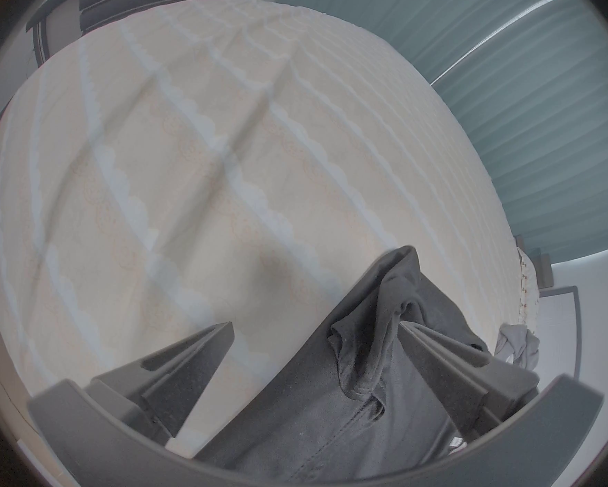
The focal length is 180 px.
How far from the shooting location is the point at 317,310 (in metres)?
0.12

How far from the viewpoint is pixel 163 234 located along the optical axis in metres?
0.09

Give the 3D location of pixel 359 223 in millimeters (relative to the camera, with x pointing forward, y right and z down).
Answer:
(152, 49, -18)

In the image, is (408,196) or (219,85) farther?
(408,196)

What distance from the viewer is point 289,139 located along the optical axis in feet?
0.46

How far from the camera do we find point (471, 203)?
0.32m

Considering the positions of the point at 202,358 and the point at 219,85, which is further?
the point at 219,85

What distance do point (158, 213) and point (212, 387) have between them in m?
0.11

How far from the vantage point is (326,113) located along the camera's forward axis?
0.17 meters

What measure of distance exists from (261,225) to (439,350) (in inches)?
4.74

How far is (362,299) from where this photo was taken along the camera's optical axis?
5.33 inches

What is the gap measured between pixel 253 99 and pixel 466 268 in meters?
0.38

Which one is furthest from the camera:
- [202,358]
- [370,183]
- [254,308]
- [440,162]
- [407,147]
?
[440,162]

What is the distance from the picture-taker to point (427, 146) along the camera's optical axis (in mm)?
268

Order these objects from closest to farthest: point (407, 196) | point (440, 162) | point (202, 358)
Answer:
1. point (202, 358)
2. point (407, 196)
3. point (440, 162)

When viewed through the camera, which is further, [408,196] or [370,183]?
[408,196]

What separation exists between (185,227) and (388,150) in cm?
23.5

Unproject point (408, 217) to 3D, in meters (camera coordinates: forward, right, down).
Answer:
(0.185, 0.120, -0.030)

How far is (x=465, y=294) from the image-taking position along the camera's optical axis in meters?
0.22

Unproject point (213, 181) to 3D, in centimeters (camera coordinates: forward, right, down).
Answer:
(11.0, -6.2, -4.2)

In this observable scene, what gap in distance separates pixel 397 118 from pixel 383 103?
0.04 metres

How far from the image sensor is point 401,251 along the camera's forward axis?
0.16 meters

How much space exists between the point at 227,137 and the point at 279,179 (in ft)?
0.17
